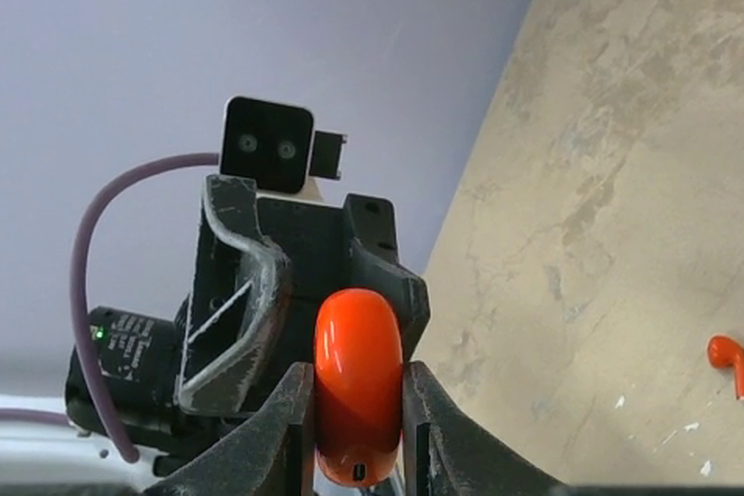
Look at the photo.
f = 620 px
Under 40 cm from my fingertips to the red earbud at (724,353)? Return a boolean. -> true
